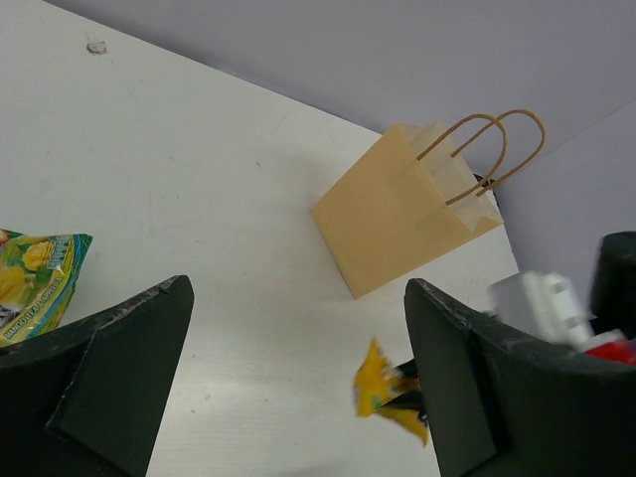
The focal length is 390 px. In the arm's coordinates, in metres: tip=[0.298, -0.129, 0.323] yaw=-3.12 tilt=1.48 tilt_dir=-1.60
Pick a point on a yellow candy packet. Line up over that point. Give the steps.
Yellow candy packet: pixel (41, 267)
Where the gripper would land: (139, 410)
Gap right in the image ≈ -0.119 m
Gap up in the image ≈ 0.107 m
Image right, in the arm's axes = (cos(yaw), sin(yaw)) = (cos(-3.12), sin(-3.12)) = (-1.000, -0.022)
Image up, in the arm's axes = (-sin(yaw), cos(yaw)) = (0.022, -1.000)
Move = gap right * image right + gap up * image up = -0.119 * (-1.000, -0.022) + 0.107 * (0.022, -1.000) = (0.121, -0.104) m
Goal = tip + move = (0.298, -0.129) + (0.121, -0.104) = (0.419, -0.233) m
Length of the move = sqrt(0.121^2 + (-0.104)^2) = 0.160 m
Lined up already (within 0.02 m)? 0.160 >= 0.02, so no
